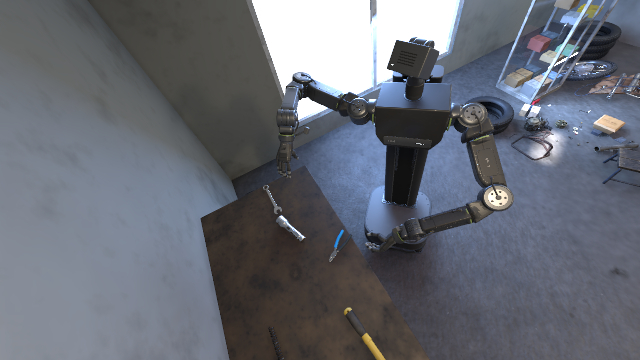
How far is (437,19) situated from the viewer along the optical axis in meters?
2.497

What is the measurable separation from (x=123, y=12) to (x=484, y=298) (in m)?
2.776

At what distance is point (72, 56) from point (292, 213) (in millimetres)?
1034

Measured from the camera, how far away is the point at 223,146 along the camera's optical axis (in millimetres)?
2295

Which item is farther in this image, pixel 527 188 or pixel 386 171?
pixel 527 188

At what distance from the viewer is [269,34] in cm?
189.8

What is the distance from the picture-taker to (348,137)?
267.4 centimetres

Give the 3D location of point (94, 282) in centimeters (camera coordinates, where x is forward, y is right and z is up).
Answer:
(54.9, -49.8, -22.6)

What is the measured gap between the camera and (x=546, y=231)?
1773mm

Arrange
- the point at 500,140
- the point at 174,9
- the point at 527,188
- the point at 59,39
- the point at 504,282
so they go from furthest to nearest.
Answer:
the point at 500,140
the point at 527,188
the point at 504,282
the point at 174,9
the point at 59,39

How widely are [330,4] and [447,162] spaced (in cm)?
165.5

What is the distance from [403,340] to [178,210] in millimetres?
1036

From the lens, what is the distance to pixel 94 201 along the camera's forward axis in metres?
0.666

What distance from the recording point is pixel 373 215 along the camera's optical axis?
1.818 metres

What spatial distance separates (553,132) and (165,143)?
3091 millimetres

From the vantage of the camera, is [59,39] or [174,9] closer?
[59,39]

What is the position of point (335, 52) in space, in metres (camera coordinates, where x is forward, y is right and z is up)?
(2.245, 0.140, 1.151)

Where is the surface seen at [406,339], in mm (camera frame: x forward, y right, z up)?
(840, 292, -539)

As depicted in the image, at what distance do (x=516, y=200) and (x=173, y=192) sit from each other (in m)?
2.354

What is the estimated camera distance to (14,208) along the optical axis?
468 mm

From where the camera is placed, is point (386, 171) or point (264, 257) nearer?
point (264, 257)

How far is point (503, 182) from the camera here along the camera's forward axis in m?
0.852

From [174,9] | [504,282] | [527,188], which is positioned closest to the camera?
[174,9]
